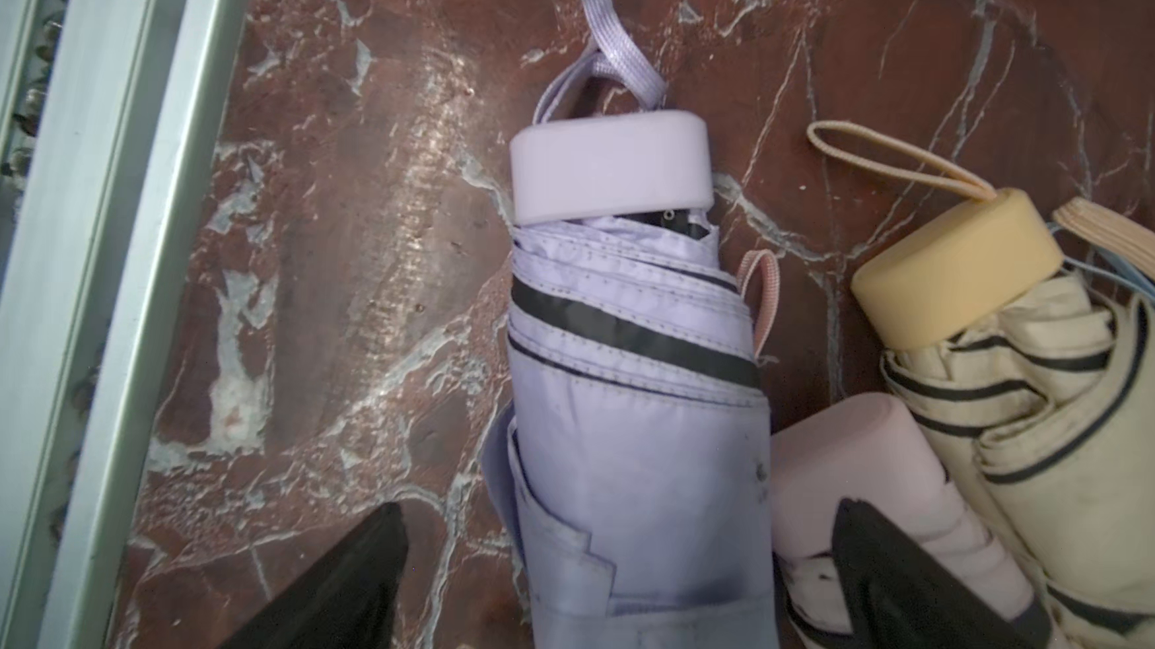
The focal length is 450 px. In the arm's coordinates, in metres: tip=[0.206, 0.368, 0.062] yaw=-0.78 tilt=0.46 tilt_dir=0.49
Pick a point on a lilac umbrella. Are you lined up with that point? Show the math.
Lilac umbrella: pixel (637, 401)
Where the gripper would land: (624, 519)
Offset right in the image ≈ 0.003 m
Offset up in the image ≈ 0.024 m
Image right, in the arm's axes = (cos(yaw), sin(yaw)) = (cos(-0.78), sin(-0.78)) = (0.711, -0.703)
Image up, in the arm's axes = (-sin(yaw), cos(yaw)) = (0.703, 0.711)
Move = offset right × image right + offset up × image up = 0.003 × (0.711, -0.703) + 0.024 × (0.703, 0.711) = (0.019, 0.015) m
Goal = tip + move = (0.206, 0.368) + (0.019, 0.015) = (0.225, 0.383) m
Length of the move = √(0.019² + 0.015²) = 0.024 m
Lined up (within 0.02 m)? 0.024 ≥ 0.02, so no
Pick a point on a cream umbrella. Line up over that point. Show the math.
Cream umbrella: pixel (1071, 430)
Where the gripper would land: (624, 519)
Offset right in the image ≈ 0.116 m
Offset up in the image ≈ 0.014 m
Image right, in the arm's axes = (cos(yaw), sin(yaw)) = (cos(-0.78), sin(-0.78)) = (0.711, -0.703)
Image up, in the arm's axes = (-sin(yaw), cos(yaw)) = (0.703, 0.711)
Move = offset right × image right + offset up × image up = 0.116 × (0.711, -0.703) + 0.014 × (0.703, 0.711) = (0.092, -0.072) m
Goal = tip + move = (0.206, 0.368) + (0.092, -0.072) = (0.298, 0.296) m
Length of the move = √(0.092² + (-0.072)²) = 0.117 m
Already lined up (within 0.02 m)? 0.117 ≥ 0.02, so no
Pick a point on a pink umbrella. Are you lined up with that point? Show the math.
Pink umbrella: pixel (872, 449)
Where the gripper would land: (624, 519)
Offset right in the image ≈ 0.067 m
Offset up in the image ≈ 0.007 m
Image right, in the arm's axes = (cos(yaw), sin(yaw)) = (cos(-0.78), sin(-0.78)) = (0.711, -0.703)
Image up, in the arm's axes = (-sin(yaw), cos(yaw)) = (0.703, 0.711)
Move = offset right × image right + offset up × image up = 0.067 × (0.711, -0.703) + 0.007 × (0.703, 0.711) = (0.053, -0.042) m
Goal = tip + move = (0.206, 0.368) + (0.053, -0.042) = (0.259, 0.326) m
Length of the move = √(0.053² + (-0.042)²) = 0.068 m
Lined up (within 0.02 m)? 0.068 ≥ 0.02, so no
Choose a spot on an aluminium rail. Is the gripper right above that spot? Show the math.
Aluminium rail: pixel (123, 223)
Where the gripper would land: (624, 519)
Offset right in the image ≈ -0.145 m
Offset up in the image ≈ 0.062 m
Image right, in the arm's axes = (cos(yaw), sin(yaw)) = (cos(-0.78), sin(-0.78)) = (0.711, -0.703)
Image up, in the arm's axes = (-sin(yaw), cos(yaw)) = (0.703, 0.711)
Move = offset right × image right + offset up × image up = -0.145 × (0.711, -0.703) + 0.062 × (0.703, 0.711) = (-0.060, 0.146) m
Goal = tip + move = (0.206, 0.368) + (-0.060, 0.146) = (0.146, 0.514) m
Length of the move = √((-0.060)² + 0.146²) = 0.158 m
Lined up (within 0.02 m)? 0.158 ≥ 0.02, so no
